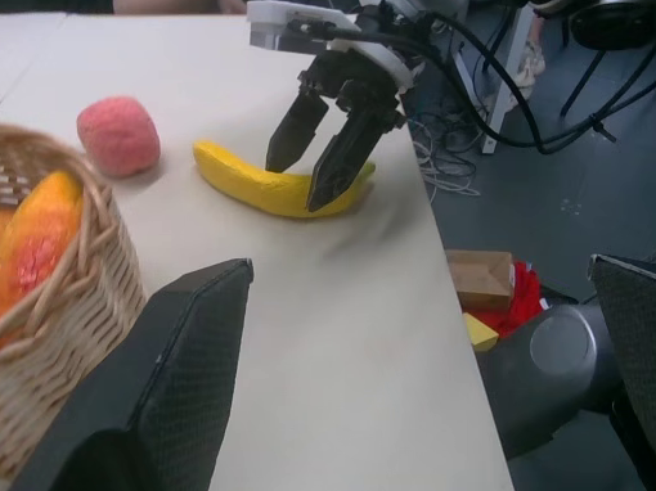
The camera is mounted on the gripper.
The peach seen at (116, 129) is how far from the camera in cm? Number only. 38.2
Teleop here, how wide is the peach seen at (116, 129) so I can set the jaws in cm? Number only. 5.2
